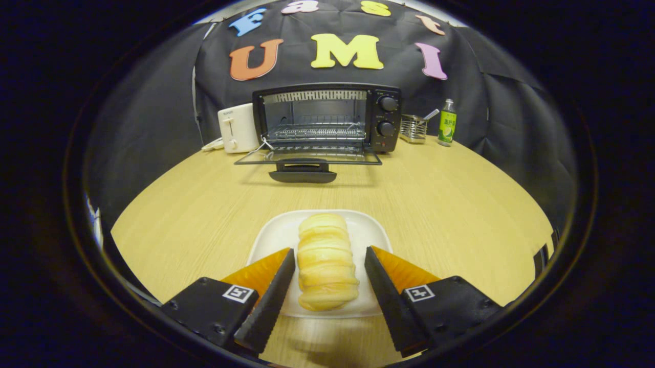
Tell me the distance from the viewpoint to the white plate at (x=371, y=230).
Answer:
17.4 cm
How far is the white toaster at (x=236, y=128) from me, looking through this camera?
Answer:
35.2 cm
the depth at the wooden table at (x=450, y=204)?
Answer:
21.7 cm
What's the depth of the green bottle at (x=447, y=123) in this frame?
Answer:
42.9 cm
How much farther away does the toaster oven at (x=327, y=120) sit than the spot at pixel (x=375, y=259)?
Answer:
41.0 cm
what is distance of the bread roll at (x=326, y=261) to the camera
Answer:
11.5 cm
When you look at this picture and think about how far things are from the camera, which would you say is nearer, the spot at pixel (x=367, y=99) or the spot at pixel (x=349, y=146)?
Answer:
The spot at pixel (x=367, y=99)
